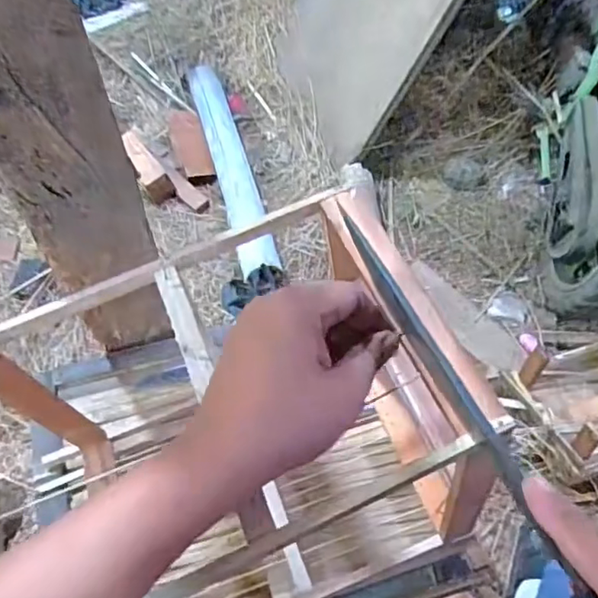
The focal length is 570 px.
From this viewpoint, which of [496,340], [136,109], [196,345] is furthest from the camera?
[136,109]

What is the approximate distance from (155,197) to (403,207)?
571 millimetres

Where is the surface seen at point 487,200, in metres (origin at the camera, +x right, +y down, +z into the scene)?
(0.444, -0.232, 1.346)

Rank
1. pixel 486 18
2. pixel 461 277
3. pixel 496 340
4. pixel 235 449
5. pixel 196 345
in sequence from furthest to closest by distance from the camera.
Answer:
pixel 486 18, pixel 461 277, pixel 496 340, pixel 196 345, pixel 235 449

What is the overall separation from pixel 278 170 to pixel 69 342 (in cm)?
61.6

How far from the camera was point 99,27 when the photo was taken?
65.89 inches

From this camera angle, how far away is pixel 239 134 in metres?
1.43

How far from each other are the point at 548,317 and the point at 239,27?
115.7cm

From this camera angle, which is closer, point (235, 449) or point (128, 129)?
point (235, 449)

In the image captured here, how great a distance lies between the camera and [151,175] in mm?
1271

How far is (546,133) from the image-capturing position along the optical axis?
4.065ft

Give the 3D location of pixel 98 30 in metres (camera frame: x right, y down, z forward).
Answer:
(-0.587, -0.785, 1.664)

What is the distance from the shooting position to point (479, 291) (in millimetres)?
1177

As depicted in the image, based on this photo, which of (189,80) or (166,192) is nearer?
(166,192)

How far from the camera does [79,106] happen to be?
420 millimetres

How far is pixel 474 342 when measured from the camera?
1099mm

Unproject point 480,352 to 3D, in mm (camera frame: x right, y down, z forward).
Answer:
(346, 101, 1083)

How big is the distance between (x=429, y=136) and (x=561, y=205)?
1.545 ft

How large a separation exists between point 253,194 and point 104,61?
714mm

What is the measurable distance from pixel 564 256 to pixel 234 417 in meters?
1.01

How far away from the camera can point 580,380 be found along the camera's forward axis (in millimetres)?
1024

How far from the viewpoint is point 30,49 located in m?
0.37

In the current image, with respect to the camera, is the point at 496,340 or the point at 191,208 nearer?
the point at 496,340
